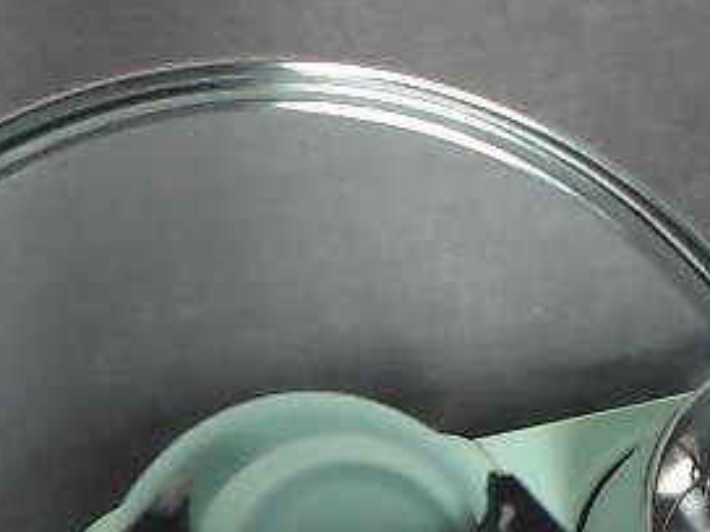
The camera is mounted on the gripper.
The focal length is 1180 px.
range to the surface at (627,340) (millimeters): 576
depth at the surface at (392,24) (millimeters): 647
the surface at (11,176) depth from viewpoint (millimeters): 173
the surface at (557,460) depth from viewpoint (millimeters): 483
